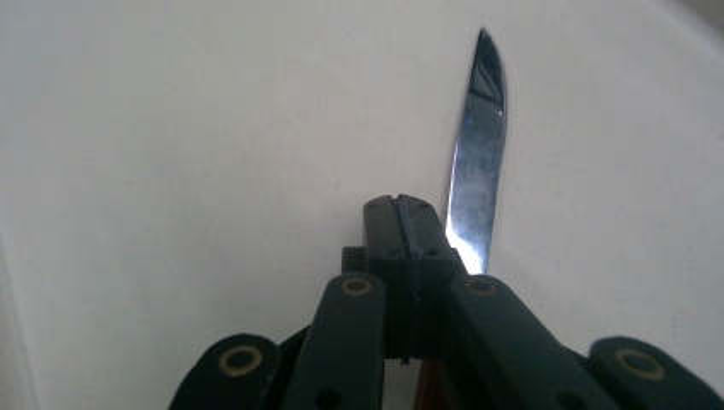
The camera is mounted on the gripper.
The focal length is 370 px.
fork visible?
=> nope
The spot at pixel (470,193) — depth?
=> About 0.123 m.
what depth is the knife at pixel (478,144) at
Answer "None" if you can't see it.
=> The depth is 0.128 m.
